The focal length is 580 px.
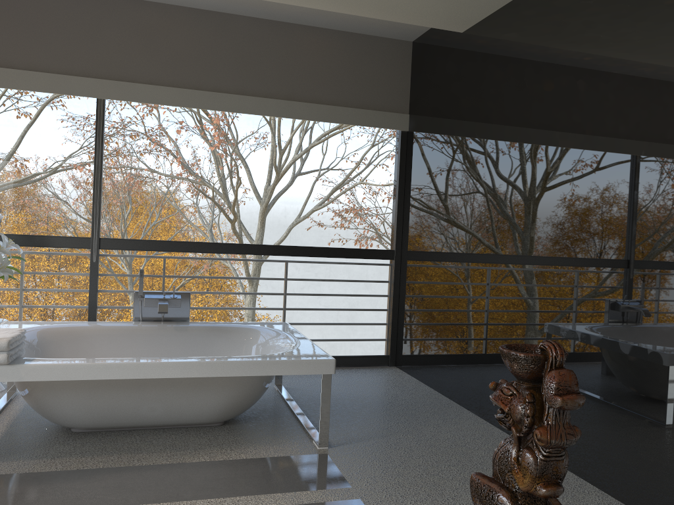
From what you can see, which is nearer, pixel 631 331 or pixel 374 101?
pixel 631 331

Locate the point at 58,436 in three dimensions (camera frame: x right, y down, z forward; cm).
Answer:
(-155, 106, 325)

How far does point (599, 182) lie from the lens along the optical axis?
298 cm

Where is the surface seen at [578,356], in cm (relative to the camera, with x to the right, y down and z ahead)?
(127, 58, 308)

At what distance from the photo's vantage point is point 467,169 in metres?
4.28

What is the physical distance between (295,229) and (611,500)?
4735mm

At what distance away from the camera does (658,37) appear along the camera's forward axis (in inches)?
105

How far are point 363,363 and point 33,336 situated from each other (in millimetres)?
2772

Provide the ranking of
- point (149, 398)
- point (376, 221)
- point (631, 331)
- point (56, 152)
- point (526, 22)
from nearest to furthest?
point (631, 331) < point (149, 398) < point (526, 22) < point (56, 152) < point (376, 221)

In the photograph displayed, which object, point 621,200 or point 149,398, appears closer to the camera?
point 621,200

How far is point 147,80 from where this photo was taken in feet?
15.4

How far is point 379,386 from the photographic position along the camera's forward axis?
15.4 ft

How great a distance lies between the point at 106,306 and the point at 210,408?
16.1 ft

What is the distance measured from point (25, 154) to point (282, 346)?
4217mm

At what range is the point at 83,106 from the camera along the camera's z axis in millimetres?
6517

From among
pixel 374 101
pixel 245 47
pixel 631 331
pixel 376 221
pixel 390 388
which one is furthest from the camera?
pixel 376 221

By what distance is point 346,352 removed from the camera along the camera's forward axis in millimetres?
7105

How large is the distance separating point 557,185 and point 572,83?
56 centimetres

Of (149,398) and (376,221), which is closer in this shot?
(149,398)

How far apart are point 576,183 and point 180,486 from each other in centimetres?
252

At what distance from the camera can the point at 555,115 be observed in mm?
3336

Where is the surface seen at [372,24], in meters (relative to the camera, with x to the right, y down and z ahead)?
(0.30, -1.89, 4.97)

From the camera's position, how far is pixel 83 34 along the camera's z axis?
4.55 meters
